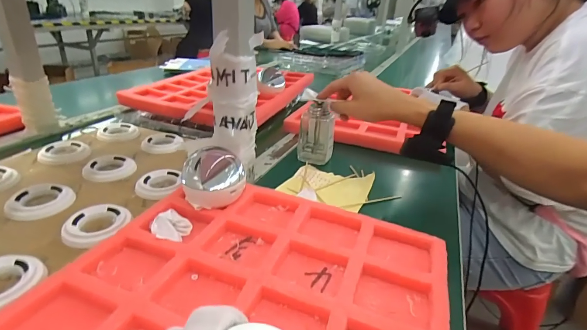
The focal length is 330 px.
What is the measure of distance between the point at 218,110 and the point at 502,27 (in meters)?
0.590

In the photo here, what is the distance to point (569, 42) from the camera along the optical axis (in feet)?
1.807

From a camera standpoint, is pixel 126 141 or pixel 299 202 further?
pixel 126 141

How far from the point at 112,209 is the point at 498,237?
2.441ft

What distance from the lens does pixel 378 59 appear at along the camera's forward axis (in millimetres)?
2214

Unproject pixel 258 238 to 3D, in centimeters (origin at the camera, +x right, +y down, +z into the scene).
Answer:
(-3.9, 8.2, 37.2)

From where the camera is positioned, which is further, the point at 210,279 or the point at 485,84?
the point at 485,84

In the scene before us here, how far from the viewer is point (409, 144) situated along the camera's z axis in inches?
18.93

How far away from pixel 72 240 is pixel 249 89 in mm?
264

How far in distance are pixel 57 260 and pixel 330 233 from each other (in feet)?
0.958

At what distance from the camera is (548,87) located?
1.819ft

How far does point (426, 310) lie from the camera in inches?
11.73

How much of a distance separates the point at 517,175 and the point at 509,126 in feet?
0.208

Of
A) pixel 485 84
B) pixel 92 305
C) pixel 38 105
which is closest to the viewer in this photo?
pixel 92 305

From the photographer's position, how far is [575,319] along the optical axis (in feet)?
3.626

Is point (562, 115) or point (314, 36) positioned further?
point (314, 36)

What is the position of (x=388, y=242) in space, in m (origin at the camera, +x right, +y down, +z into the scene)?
(0.110, 0.091, 0.386)

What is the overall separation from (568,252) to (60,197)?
927 mm

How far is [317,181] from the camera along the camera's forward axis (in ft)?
1.756

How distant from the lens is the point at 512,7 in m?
0.627

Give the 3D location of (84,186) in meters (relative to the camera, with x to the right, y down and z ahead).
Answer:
(-0.290, 0.030, 0.460)

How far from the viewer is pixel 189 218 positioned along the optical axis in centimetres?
39.7

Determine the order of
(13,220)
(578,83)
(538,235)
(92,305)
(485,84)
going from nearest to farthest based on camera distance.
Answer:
1. (92,305)
2. (13,220)
3. (578,83)
4. (538,235)
5. (485,84)
